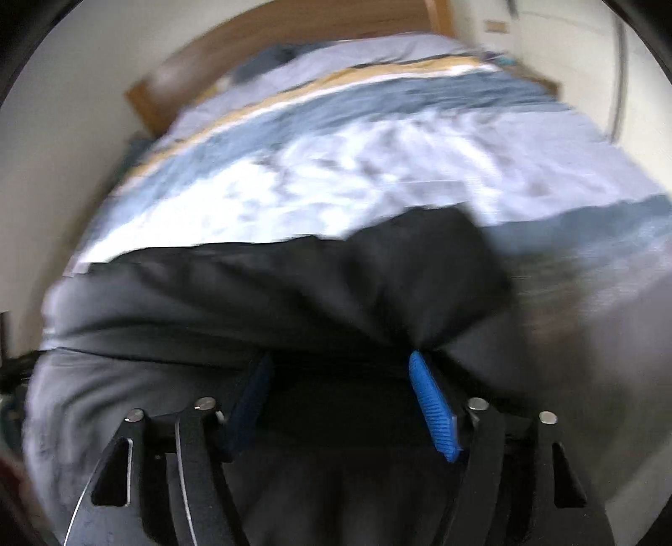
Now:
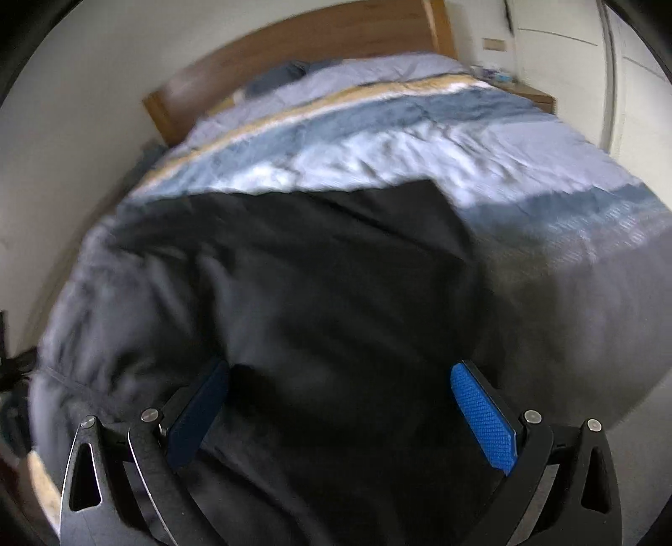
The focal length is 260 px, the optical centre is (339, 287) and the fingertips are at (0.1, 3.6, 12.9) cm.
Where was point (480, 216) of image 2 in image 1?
[509, 238]
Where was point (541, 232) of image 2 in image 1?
[576, 259]
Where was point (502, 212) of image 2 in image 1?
[534, 232]
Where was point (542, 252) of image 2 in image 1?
[577, 286]
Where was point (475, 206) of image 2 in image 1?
[503, 223]
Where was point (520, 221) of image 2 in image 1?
[554, 244]
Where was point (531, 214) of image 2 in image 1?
[564, 235]
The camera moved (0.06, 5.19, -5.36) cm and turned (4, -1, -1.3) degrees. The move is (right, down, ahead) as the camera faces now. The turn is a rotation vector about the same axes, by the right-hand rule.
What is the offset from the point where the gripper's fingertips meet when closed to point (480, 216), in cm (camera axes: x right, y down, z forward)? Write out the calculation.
Match in image 1: (509, 238)
Lens distortion: too large to triangulate
Depth ≈ 24.9 cm
Right of the camera ≈ 15.5 cm
Down from the camera ≈ -7.9 cm
Offset = (right, down, depth) − fingertips = (15.5, -7.9, 24.9) − (0.1, 3.6, 12.9) = (15.4, -11.5, 12.0) cm
If I closed now, would that point be between the fingertips? no
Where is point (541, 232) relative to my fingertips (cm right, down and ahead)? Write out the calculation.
Match in image 1: (576, 259)
Lens distortion: too large to triangulate
Depth ≈ 21.1 cm
Right of the camera ≈ 21.4 cm
Down from the camera ≈ -5.9 cm
Offset = (right, down, depth) − fingertips = (21.4, -5.9, 21.1) − (0.1, 3.6, 12.9) = (21.3, -9.5, 8.2) cm
If I closed now, would that point be between the fingertips? no
